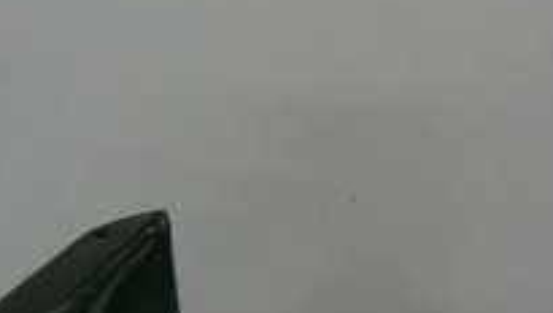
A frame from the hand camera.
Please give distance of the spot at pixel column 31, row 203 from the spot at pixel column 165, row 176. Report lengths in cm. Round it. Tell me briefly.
About 3 cm apart.

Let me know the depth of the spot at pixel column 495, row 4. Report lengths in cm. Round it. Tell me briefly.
Close to 18 cm.

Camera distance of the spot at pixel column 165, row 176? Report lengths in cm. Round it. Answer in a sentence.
The spot at pixel column 165, row 176 sits about 16 cm away.

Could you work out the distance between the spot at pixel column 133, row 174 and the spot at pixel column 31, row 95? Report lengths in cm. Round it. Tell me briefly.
4 cm or so.

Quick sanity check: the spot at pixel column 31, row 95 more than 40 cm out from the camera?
Nope

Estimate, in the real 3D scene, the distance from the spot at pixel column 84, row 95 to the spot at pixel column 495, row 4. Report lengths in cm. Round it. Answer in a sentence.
They're about 13 cm apart.

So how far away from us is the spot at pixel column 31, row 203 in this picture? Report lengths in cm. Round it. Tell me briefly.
Looks like 16 cm.

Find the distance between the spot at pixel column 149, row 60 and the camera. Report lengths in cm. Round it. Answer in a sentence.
The depth is 18 cm.

